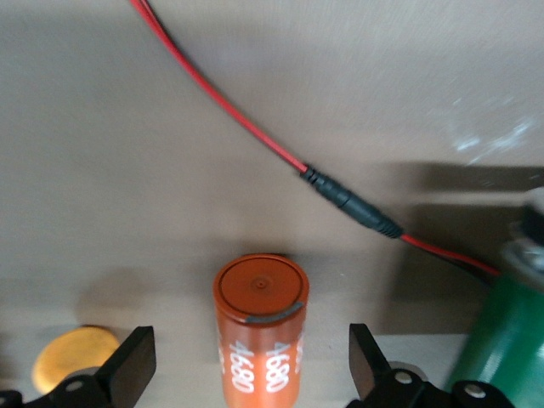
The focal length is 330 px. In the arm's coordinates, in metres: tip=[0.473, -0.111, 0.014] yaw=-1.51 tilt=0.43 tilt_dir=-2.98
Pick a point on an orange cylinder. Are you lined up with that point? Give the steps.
Orange cylinder: pixel (259, 337)
Spot straight below the gripper: (254, 332)
Gap right in the image ≈ 0.003 m
Gap up in the image ≈ 0.019 m
Image right, in the arm's axes = (cos(yaw), sin(yaw)) = (cos(-1.51), sin(-1.51)) = (0.061, -0.998)
Image up, in the arm's axes = (-sin(yaw), cos(yaw)) = (0.998, 0.061)
Move = gap right × image right + gap up × image up = 0.003 × (0.061, -0.998) + 0.019 × (0.998, 0.061) = (0.019, -0.002) m
Target = tip + move = (0.473, -0.111) + (0.019, -0.002) = (0.492, -0.113) m
Length of the move = √(0.019² + (-0.002)²) = 0.019 m
Lined up (within 0.02 m)? 0.019 < 0.02, so yes
